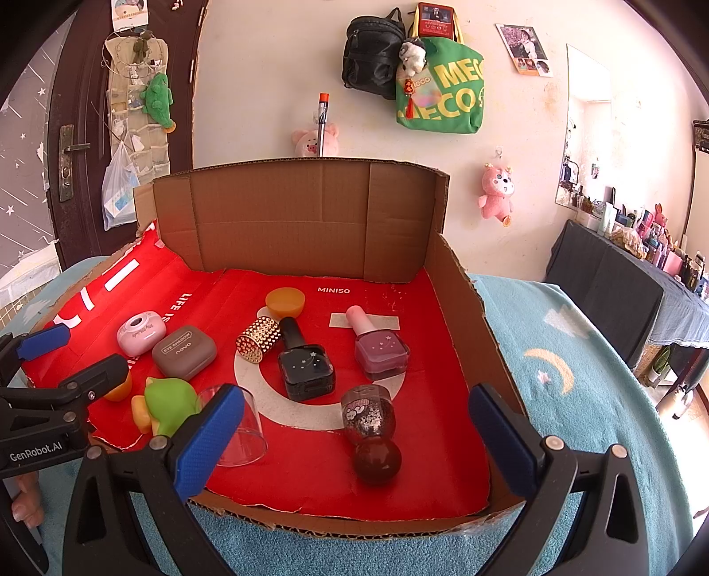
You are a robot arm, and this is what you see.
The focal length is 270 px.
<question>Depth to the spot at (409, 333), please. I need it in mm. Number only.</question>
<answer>240</answer>
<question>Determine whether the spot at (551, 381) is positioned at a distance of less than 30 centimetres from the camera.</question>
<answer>yes</answer>
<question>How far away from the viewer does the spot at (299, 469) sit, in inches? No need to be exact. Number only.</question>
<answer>5</answer>
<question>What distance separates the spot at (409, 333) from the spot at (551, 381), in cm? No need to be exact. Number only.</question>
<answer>15</answer>
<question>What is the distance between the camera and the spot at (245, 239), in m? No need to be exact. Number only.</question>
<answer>0.30</answer>
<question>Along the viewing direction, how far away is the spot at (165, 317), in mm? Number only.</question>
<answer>236</answer>
